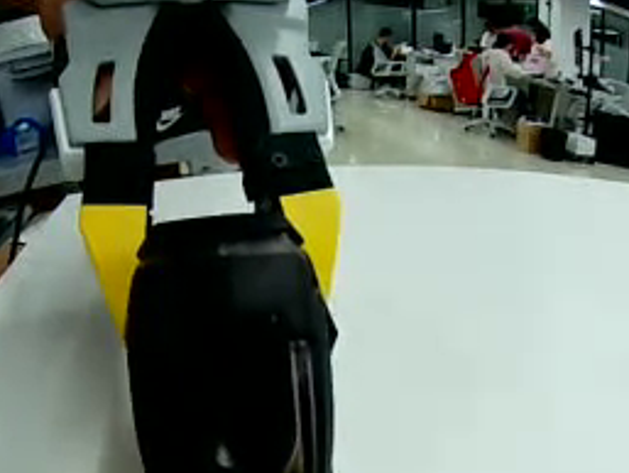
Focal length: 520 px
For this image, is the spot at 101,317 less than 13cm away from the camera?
No.
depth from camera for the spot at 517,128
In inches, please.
It's roughly 169.9in from the lens.
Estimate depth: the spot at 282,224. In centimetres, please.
12.5cm, roughly.
